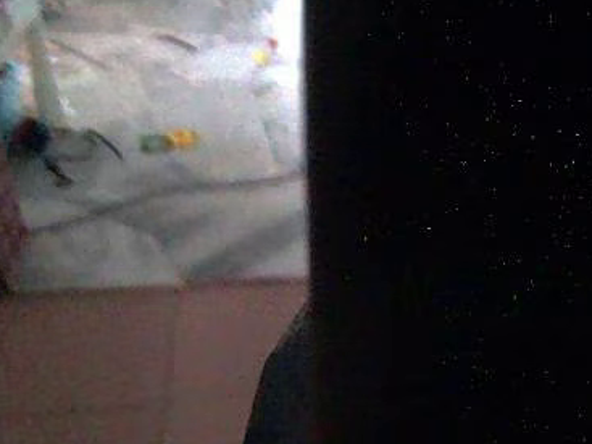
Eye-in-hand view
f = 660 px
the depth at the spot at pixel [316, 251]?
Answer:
approx. 67 mm
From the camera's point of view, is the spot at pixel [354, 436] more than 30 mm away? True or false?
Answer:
true
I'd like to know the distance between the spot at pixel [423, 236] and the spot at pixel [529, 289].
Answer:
approx. 11 mm
